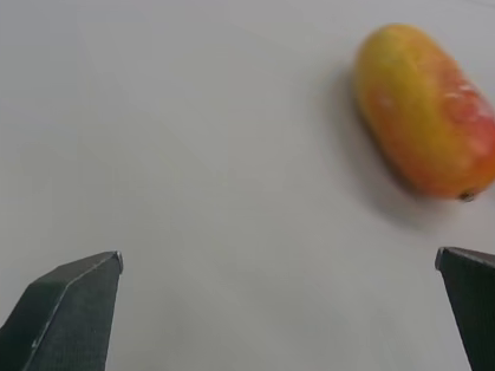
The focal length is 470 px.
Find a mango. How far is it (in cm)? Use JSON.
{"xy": [428, 114], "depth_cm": 21.4}
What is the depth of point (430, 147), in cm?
20.8
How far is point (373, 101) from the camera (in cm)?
23.6
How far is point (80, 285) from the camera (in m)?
0.08
